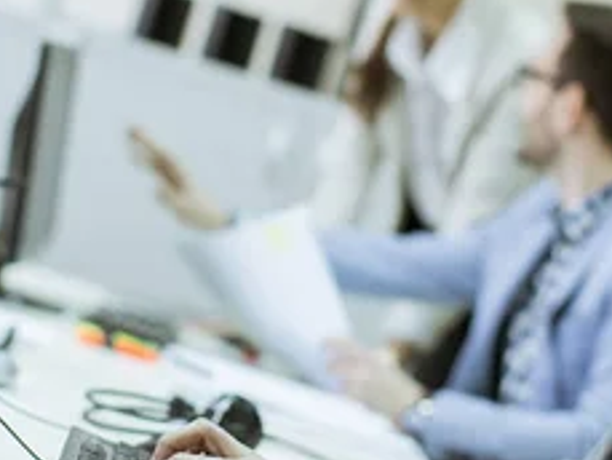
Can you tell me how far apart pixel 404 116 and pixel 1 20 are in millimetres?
883

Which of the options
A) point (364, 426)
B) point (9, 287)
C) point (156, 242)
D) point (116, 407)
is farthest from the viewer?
point (156, 242)

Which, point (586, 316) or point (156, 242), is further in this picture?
point (156, 242)

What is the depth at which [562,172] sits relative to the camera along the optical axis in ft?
9.20

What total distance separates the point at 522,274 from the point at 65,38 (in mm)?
1024

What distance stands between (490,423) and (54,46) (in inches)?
36.0

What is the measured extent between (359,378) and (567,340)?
0.34m

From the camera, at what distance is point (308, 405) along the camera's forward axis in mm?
2262

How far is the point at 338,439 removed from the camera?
203 cm

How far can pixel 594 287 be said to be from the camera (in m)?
2.43

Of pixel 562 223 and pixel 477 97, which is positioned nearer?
pixel 562 223

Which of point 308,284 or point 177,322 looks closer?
point 308,284

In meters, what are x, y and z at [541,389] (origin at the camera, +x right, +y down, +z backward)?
(0.39, 0.26, -2.52)

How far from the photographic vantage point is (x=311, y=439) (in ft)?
6.44

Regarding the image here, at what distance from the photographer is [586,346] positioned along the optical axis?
2.46 meters

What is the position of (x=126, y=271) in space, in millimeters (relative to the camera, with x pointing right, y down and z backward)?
(-383, 89, -3285)

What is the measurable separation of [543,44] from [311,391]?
3.11ft

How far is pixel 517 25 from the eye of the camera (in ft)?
11.1

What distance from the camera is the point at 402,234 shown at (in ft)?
11.3

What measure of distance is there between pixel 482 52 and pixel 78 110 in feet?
2.87

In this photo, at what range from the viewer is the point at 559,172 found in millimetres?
2839

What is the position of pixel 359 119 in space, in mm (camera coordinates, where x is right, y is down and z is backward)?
(113, -234, -3253)

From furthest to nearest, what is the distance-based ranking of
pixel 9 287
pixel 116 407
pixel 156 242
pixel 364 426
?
pixel 156 242 → pixel 9 287 → pixel 364 426 → pixel 116 407
